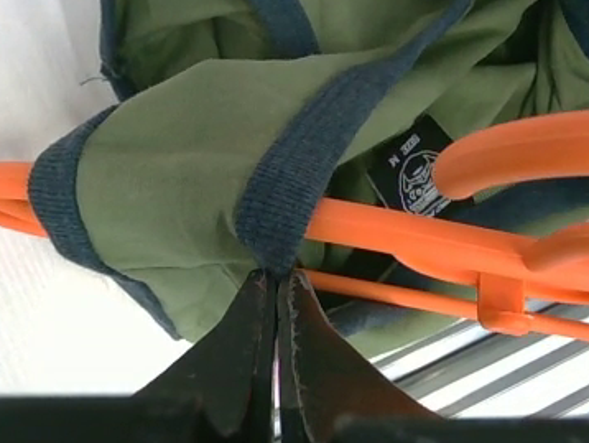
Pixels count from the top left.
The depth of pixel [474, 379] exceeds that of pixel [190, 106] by 18.1 cm.
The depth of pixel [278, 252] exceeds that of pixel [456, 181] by 2.4 cm.
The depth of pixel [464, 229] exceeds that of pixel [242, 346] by 4.5 cm.
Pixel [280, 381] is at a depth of 8.8 cm.
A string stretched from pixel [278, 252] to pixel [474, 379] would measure 23.9 cm.
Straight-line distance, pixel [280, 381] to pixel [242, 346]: 1.2 cm.
